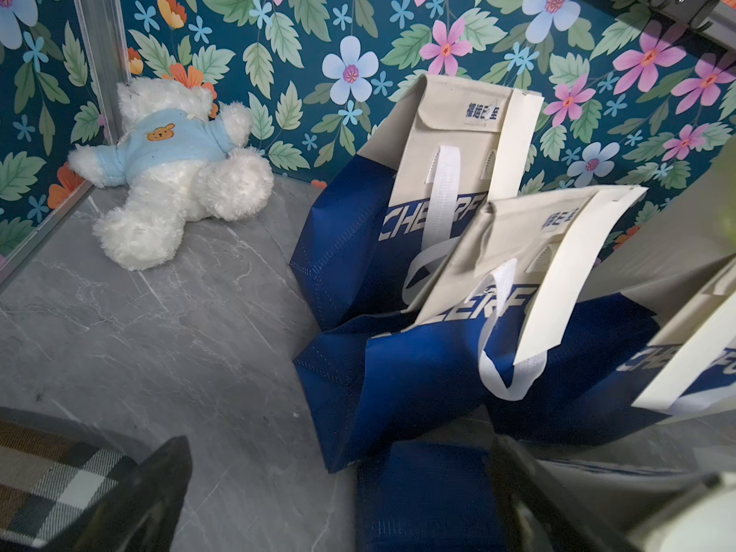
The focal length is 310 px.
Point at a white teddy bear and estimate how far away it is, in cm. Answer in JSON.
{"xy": [186, 165], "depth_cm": 37.5}
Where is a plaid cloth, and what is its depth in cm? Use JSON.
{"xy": [8, 481], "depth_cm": 19.5}
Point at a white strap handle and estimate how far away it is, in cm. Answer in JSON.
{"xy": [692, 403], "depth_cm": 23.0}
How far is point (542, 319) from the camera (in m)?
0.229
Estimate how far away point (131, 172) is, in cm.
37.2
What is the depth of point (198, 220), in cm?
42.7
